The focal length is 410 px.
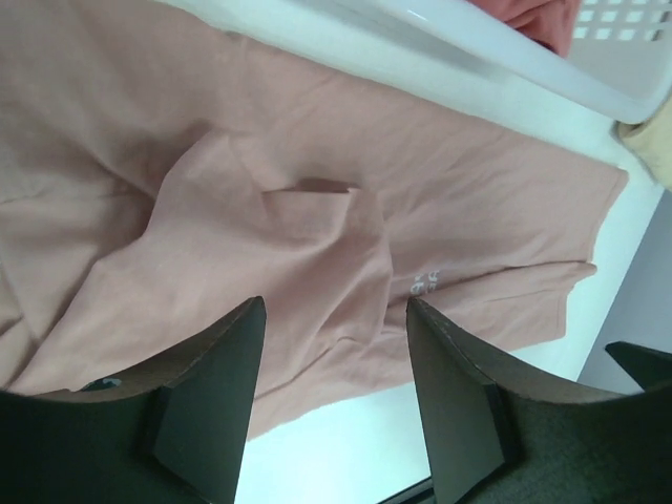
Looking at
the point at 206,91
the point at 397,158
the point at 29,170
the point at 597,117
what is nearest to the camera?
the point at 29,170

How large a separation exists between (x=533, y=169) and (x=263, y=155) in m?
0.28

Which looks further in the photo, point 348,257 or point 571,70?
point 348,257

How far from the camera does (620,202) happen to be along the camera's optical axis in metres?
0.56

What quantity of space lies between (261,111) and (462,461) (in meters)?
0.18

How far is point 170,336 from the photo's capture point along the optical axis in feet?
0.76

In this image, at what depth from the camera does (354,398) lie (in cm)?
35.9

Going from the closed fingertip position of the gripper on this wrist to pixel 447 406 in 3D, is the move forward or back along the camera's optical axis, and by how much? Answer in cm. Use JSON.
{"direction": "back", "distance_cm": 5.6}

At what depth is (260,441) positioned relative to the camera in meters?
0.30

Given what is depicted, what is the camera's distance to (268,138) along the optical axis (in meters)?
0.22

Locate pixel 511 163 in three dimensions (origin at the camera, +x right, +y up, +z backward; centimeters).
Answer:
(16.1, 8.8, -35.9)

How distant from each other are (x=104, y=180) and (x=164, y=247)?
0.139 feet

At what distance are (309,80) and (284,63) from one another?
1.8 centimetres

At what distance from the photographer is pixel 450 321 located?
0.372ft

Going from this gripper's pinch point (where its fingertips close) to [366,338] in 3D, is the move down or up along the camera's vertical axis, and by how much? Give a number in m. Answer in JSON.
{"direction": "down", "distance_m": 0.043}

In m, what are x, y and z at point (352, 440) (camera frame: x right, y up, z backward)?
(0.021, -0.168, -0.386)

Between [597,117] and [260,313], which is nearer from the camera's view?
[260,313]

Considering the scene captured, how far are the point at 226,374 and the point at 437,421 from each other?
5.5 cm

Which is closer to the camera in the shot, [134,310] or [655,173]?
[134,310]

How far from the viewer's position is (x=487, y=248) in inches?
15.03

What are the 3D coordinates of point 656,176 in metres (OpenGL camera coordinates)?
(0.468, 0.122, -0.571)

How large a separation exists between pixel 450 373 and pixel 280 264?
176 mm

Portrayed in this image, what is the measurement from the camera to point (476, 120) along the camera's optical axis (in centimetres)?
31.0

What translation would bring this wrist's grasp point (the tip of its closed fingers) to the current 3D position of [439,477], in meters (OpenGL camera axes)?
(0.029, -0.036, 0.048)

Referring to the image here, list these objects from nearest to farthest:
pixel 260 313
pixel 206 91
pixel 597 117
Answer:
1. pixel 260 313
2. pixel 206 91
3. pixel 597 117

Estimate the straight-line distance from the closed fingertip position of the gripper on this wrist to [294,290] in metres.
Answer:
0.12

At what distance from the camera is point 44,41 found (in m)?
0.15
